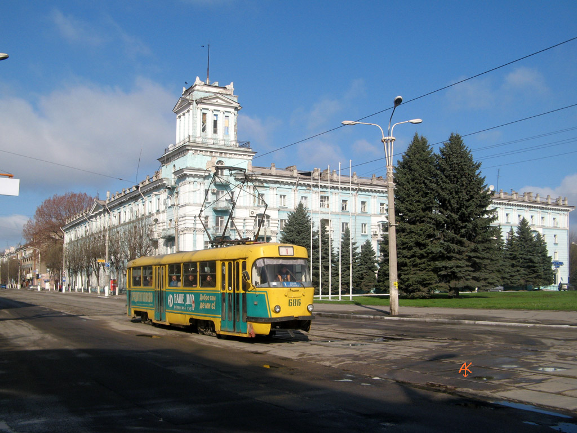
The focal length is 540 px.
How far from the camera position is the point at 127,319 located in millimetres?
25766

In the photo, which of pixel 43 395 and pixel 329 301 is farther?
pixel 329 301

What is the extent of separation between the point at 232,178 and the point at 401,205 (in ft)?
74.9

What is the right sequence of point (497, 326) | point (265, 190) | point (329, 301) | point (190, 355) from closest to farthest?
point (190, 355)
point (497, 326)
point (329, 301)
point (265, 190)

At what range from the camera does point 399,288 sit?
140 feet

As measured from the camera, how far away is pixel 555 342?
13805 millimetres

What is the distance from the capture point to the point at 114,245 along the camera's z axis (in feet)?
216

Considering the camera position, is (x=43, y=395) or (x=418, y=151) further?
(x=418, y=151)

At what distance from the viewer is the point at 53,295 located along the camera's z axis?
6844 cm

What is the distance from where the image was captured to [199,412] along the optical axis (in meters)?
7.24

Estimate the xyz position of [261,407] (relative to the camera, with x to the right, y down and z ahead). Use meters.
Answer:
(-0.38, 2.67, 7.51)

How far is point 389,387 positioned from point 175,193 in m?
52.5

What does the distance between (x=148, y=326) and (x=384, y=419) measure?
16.8 metres

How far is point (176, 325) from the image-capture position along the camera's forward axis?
64.8 feet

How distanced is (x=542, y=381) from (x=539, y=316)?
45.5ft

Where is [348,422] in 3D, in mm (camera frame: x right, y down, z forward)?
(746, 2553, 6668)

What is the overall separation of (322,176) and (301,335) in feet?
149

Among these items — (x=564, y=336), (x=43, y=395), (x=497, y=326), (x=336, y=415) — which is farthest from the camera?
(x=497, y=326)

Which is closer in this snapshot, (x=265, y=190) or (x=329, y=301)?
(x=329, y=301)

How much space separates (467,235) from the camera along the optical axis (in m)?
42.2

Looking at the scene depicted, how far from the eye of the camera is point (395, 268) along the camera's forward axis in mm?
24438

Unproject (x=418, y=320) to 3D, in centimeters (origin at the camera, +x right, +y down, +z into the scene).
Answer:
(557, 446, 2300)

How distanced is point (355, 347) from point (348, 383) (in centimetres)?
471
